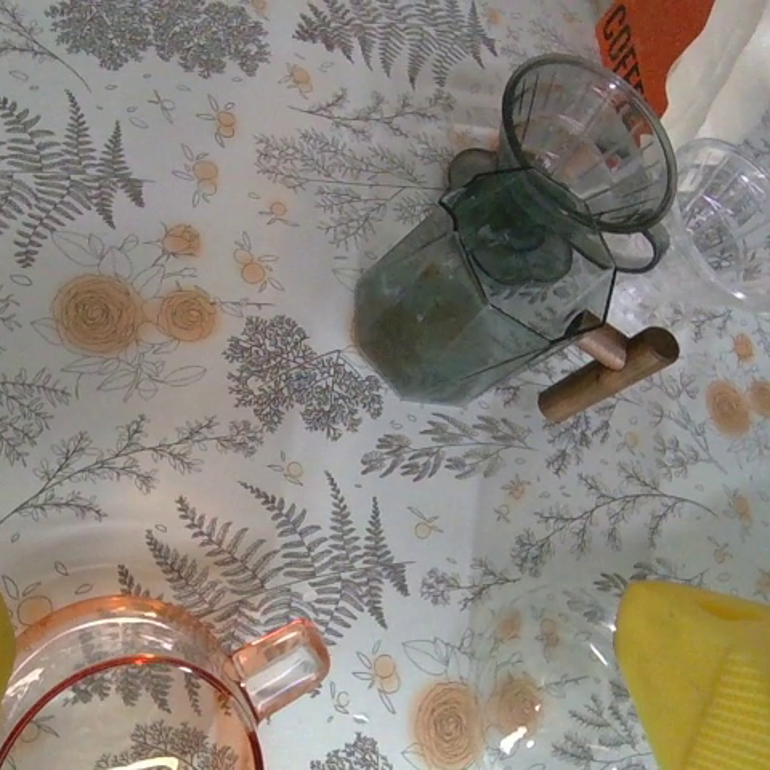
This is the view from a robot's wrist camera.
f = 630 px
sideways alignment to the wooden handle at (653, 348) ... Right: 15 centimetres.
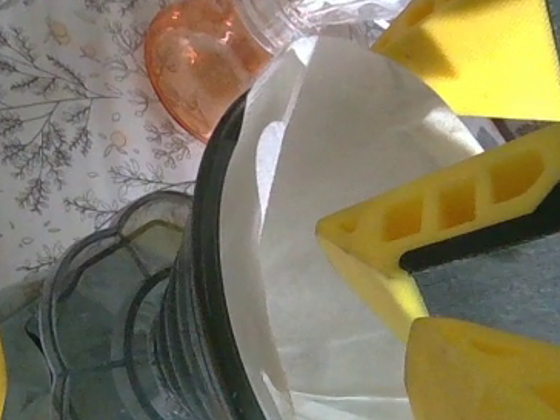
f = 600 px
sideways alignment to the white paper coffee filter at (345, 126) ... Right: 4 centimetres.
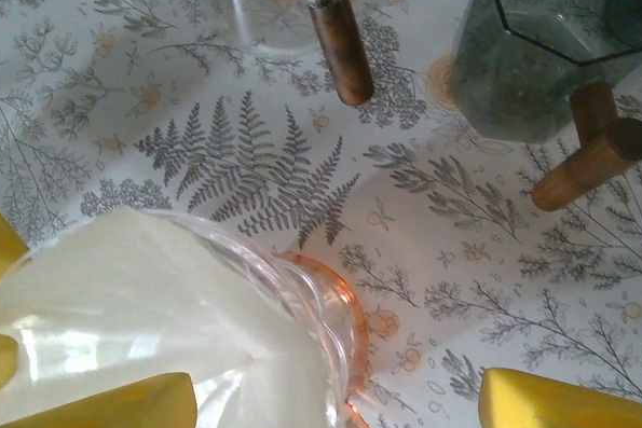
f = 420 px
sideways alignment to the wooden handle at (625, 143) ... Right: 12 centimetres.
